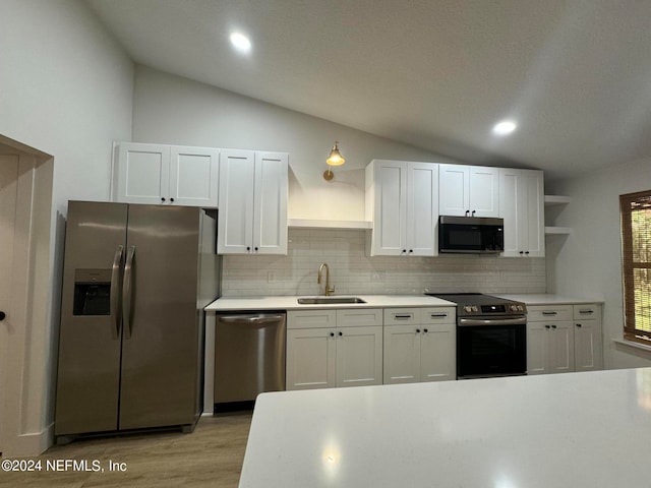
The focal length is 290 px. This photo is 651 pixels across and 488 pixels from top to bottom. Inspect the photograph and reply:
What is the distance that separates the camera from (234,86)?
10.2ft

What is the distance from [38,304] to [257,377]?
1668 mm

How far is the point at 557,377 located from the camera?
3.69 ft

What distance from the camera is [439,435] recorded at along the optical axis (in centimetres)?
74

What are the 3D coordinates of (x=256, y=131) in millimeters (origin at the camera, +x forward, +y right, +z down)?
(3258, -766, -1255)

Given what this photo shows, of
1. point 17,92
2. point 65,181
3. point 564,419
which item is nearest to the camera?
point 564,419

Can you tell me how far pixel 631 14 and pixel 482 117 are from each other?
1106 millimetres

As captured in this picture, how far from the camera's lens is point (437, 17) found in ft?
5.83

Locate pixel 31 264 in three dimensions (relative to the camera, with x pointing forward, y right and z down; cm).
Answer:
(203, -204, 14)

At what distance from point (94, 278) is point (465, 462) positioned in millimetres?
2530

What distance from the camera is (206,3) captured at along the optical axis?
2.05 metres

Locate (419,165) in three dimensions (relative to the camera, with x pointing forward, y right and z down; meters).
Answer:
(3.17, 1.02, -0.86)

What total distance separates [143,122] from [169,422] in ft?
9.49

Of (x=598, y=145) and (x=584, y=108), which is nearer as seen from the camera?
(x=584, y=108)

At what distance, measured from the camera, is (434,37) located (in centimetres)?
192

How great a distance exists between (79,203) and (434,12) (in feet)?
8.93

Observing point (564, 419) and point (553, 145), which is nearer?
point (564, 419)

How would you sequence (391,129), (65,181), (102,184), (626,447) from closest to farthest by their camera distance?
1. (626,447)
2. (65,181)
3. (102,184)
4. (391,129)

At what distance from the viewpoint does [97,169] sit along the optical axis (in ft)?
8.34

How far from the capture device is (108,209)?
2.19 metres

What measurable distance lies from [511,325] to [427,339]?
876 millimetres

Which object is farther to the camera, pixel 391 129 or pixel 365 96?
pixel 391 129

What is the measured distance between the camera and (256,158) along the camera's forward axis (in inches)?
113
